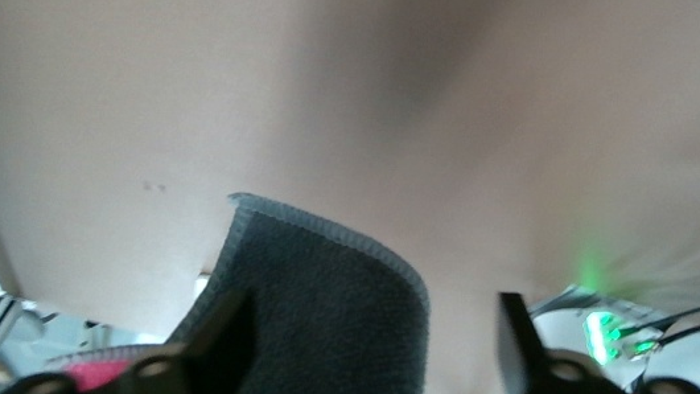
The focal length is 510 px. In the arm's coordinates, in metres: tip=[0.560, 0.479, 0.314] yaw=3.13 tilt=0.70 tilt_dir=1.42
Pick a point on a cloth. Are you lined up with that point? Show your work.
Cloth: at (325, 333)
Where the gripper would land if it went straight down: (379, 310)
Offset right in the picture ≈ -0.014 m
Offset up in the picture ≈ 0.008 m, ignoring height (the point only appears below the landing spot because of the viewpoint)
Picture right, in the arm's axes = (cos(yaw), sin(yaw)) = (cos(3.13), sin(3.13)) = (-1.000, 0.012)
Picture up, in the arm's axes = (-sin(yaw), cos(yaw)) = (-0.012, -1.000)
Move = offset right × picture right + offset up × picture up = -0.014 × (-1.000, 0.012) + 0.008 × (-0.012, -1.000) = (0.014, -0.008) m
New position = tip + move = (0.560, 0.479) + (0.014, -0.008) = (0.574, 0.471) m
Length of the move = √(0.014² + (-0.008)²) = 0.016 m
Lined up (within 0.02 m)? 0.016 < 0.02, so yes
